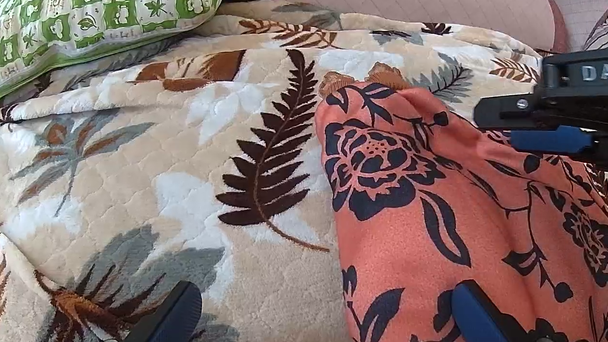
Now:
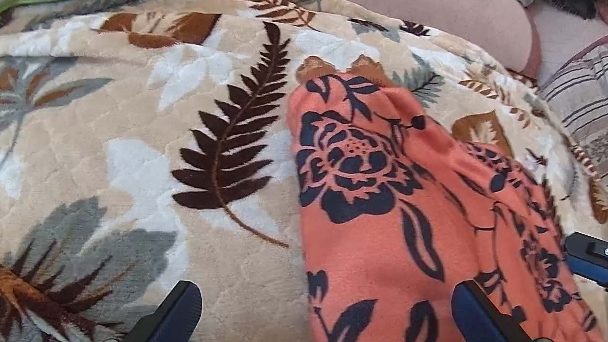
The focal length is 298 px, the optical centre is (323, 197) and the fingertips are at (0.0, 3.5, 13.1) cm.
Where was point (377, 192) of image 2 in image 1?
[398, 186]
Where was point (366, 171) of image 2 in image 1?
[386, 168]
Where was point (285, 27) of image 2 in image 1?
[308, 51]
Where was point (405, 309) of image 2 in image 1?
[432, 296]
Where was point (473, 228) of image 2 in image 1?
[504, 211]
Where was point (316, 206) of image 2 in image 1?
[345, 208]
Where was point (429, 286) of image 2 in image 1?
[455, 271]
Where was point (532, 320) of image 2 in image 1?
[580, 296]
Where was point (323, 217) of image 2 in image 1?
[352, 217]
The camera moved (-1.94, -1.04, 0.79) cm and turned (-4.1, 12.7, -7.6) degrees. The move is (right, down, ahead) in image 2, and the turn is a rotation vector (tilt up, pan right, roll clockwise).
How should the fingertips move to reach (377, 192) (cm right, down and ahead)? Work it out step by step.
In image 1: (398, 186)
Lens distortion: small
Without the rotation = (398, 186) rotated by (4.1, -12.7, 7.6) degrees = (333, 171)
Disparity in x = 333 - 377 = -44 px
Pixels from centre = 333 - 323 = 10 px
Depth = (focal length * move right - pixels from centre * move ahead) / disparity = (298 * (-1.94) - 10 * 0.79) / (-44) = (-578.12 - 7.9) / (-44) = -586.02 / (-44) = 13.3 cm
Right of the camera = (x - centre x) * depth / focal length = (377 - 323) * 13.3 / 298 = 2.4 cm
Down from the camera = (y - centre y) * depth / focal length = (192 - 197) * 13.3 / 298 = -0.2 cm
Offset = (right, down, depth) - fingertips = (2.4, -0.2, 13.3) - (0.0, 3.5, 13.1) = (2.4, -3.7, 0.2) cm
Between the fingers? no
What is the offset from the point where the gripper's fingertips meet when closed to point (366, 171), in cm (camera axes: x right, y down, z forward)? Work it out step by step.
In image 1: (386, 168)
Lens distortion: small
Without the rotation = (386, 168) rotated by (4.1, -12.7, 7.6) degrees = (324, 151)
Disparity in x = 324 - 366 = -42 px
Pixels from centre = 324 - 323 = 1 px
Depth = (focal length * move right - pixels from centre * move ahead) / disparity = (298 * (-1.94) - 1 * 0.79) / (-42) = (-578.12 - 0.79) / (-42) = -578.91 / (-42) = 13.8 cm
Right of the camera = (x - centre x) * depth / focal length = (366 - 323) * 13.8 / 298 = 2.0 cm
Down from the camera = (y - centre y) * depth / focal length = (171 - 197) * 13.8 / 298 = -1.2 cm
Offset = (right, down, depth) - fingertips = (2.0, -1.2, 13.8) - (0.0, 3.5, 13.1) = (2.0, -4.7, 0.7) cm
Between the fingers? no
